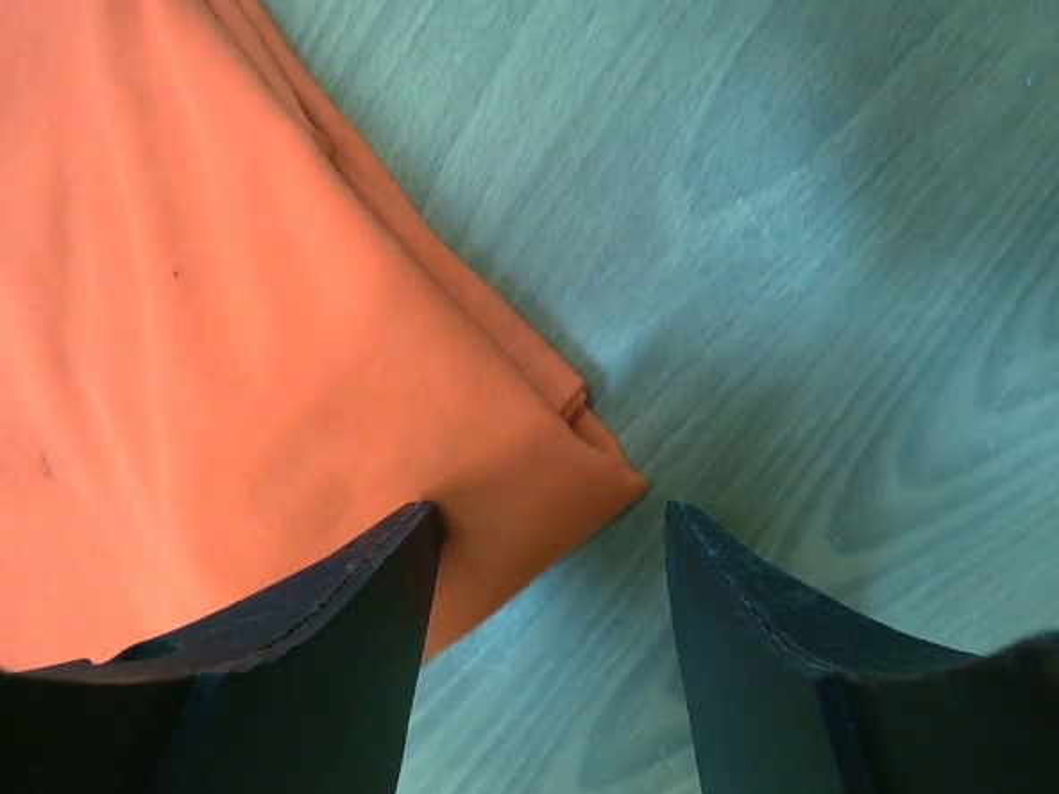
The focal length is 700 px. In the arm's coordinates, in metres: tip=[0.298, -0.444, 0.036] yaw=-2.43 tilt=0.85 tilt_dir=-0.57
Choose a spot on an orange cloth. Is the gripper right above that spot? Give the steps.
Orange cloth: at (253, 362)
Where the gripper would land: (549, 515)
Gap right in the image ≈ -0.064 m
Gap up in the image ≈ 0.033 m
Image right, in the arm's axes = (cos(yaw), sin(yaw)) = (cos(-2.43), sin(-2.43)) = (-0.757, -0.653)
Image up, in the arm's axes = (-sin(yaw), cos(yaw)) = (0.653, -0.757)
Move = gap right · image right + gap up · image up = -0.064 · (-0.757, -0.653) + 0.033 · (0.653, -0.757) = (0.070, 0.017) m
Target = tip + move = (0.298, -0.444) + (0.070, 0.017) = (0.368, -0.427) m
Distance to move = √(0.070² + 0.017²) = 0.072 m
Lined up (within 0.02 m)? 0.072 ≥ 0.02, so no
